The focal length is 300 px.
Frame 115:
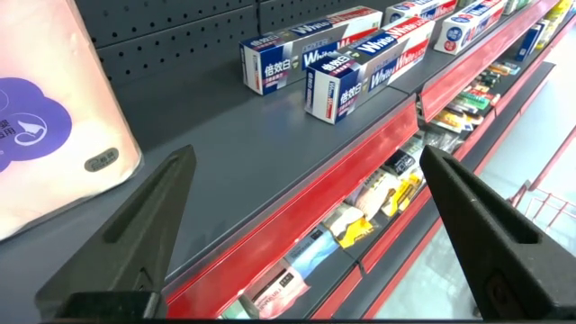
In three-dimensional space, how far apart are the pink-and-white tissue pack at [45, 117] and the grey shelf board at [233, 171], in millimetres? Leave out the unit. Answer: 145
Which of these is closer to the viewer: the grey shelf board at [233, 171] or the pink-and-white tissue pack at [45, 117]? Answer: pink-and-white tissue pack
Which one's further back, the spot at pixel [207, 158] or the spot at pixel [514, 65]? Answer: spot at pixel [514, 65]
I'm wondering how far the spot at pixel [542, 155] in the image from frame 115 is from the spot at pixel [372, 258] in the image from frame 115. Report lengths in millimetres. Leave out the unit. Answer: 1631
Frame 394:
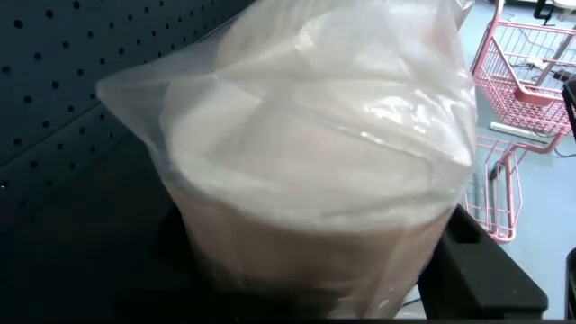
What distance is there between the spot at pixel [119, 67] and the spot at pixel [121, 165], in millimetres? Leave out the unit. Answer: 107
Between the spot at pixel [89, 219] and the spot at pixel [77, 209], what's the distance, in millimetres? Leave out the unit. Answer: 17
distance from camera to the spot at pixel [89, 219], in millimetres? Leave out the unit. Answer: 271
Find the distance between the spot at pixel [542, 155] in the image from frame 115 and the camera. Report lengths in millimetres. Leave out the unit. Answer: 1681
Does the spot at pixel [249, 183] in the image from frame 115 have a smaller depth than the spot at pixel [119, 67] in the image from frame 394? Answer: Yes.
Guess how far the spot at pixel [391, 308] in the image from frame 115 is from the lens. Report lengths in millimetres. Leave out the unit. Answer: 1048
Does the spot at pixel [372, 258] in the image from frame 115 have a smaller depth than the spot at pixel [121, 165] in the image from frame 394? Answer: No.
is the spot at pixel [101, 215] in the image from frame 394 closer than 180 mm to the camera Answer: No.
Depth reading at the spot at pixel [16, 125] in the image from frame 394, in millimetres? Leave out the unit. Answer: 247
